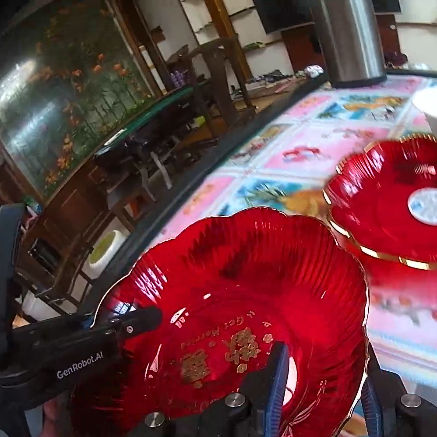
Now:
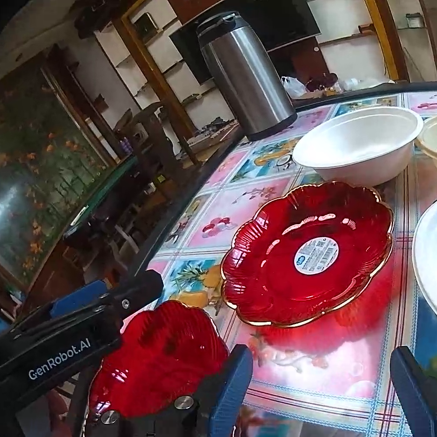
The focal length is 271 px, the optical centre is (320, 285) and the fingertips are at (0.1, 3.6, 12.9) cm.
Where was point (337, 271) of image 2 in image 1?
out of view
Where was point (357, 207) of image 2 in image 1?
out of view
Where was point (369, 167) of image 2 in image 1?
out of view
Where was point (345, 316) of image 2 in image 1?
out of view
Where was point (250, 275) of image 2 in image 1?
[359, 206]
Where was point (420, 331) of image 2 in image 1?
out of view
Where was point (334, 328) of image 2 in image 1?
out of view
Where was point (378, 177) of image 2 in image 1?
out of view
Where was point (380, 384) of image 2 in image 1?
out of view
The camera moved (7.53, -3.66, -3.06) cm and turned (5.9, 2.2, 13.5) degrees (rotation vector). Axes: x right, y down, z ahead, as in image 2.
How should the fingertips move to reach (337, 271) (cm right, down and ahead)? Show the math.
Same point in image 1: out of view, so can't triangulate
Estimated depth ≈ 22.8 cm
Right of the camera = (x - centre x) * depth / focal length = (337 - 320) * 22.8 / 271 = 1.4 cm
Down from the camera = (y - centre y) * depth / focal length = (271 - 285) * 22.8 / 271 = -1.2 cm
Offset = (right, down, depth) - fingertips = (1.4, -1.2, 22.8) - (0.1, 3.6, 12.9) = (1.3, -4.8, 9.9) cm
Between the fingers? no
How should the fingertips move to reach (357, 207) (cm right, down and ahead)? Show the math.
Same point in image 1: out of view, so can't triangulate
Estimated depth ≈ 24.5 cm
Right of the camera ≈ 3.4 cm
Down from the camera ≈ -7.3 cm
Offset = (right, down, depth) - fingertips = (3.4, -7.3, 24.5) - (0.1, 3.6, 12.9) = (3.3, -10.9, 11.6) cm
Between the fingers? no
